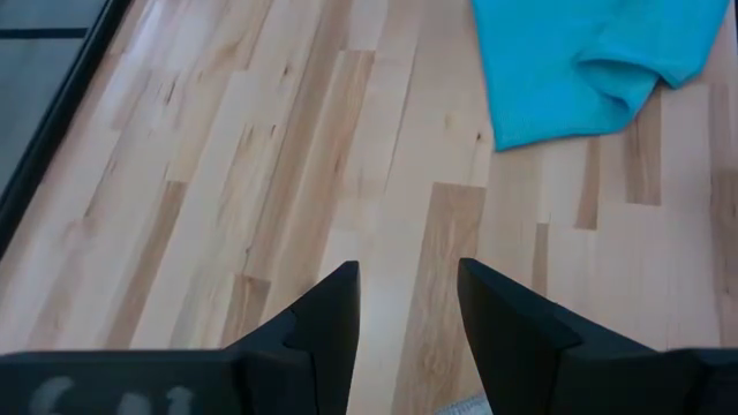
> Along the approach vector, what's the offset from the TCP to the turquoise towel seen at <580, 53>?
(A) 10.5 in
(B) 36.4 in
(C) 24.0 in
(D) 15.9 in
(A) 10.5 in
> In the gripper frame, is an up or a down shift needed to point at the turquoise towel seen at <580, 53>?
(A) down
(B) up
(B) up
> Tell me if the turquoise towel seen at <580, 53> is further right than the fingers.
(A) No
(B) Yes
(B) Yes
